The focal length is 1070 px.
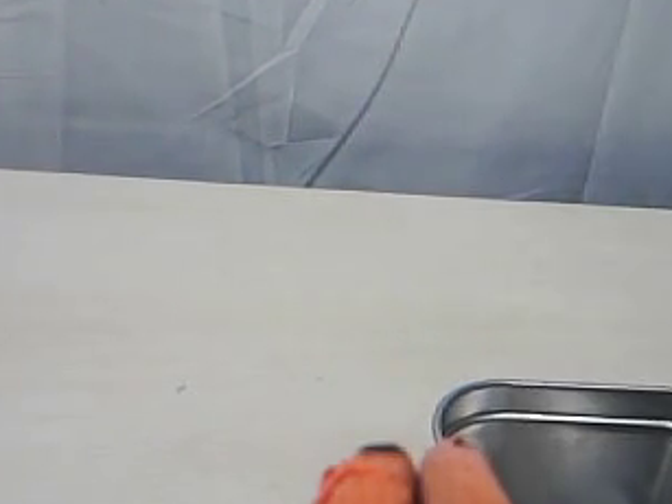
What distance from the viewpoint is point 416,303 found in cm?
59.5

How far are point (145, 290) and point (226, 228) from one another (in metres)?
0.092

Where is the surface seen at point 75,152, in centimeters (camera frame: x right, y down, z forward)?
(-18.2, -7.0, 77.3)

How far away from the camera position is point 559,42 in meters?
0.785

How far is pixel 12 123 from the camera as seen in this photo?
757 mm

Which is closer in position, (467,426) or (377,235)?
(467,426)

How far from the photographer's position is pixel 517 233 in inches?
27.55

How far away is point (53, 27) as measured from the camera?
28.72 inches

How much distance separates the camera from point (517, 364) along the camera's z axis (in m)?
0.551

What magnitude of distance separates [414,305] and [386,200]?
13.9 centimetres

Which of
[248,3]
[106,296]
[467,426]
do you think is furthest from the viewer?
[248,3]

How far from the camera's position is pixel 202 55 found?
759 millimetres

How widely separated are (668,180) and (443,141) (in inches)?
7.62

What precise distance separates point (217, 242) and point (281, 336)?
105mm

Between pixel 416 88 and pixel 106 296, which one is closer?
pixel 106 296

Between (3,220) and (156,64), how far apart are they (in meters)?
0.189

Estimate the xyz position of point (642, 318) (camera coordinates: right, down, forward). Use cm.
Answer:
(17.8, 3.9, 61.7)

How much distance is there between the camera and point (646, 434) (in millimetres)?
430

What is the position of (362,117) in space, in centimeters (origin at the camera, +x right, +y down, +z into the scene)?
(2.0, -10.0, 79.7)

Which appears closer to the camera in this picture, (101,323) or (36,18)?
(101,323)

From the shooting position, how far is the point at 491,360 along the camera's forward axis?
0.552 metres

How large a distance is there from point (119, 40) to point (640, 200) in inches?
16.69

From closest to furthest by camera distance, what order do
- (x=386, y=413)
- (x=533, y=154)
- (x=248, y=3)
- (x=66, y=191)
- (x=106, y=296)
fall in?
(x=386, y=413)
(x=106, y=296)
(x=66, y=191)
(x=248, y=3)
(x=533, y=154)
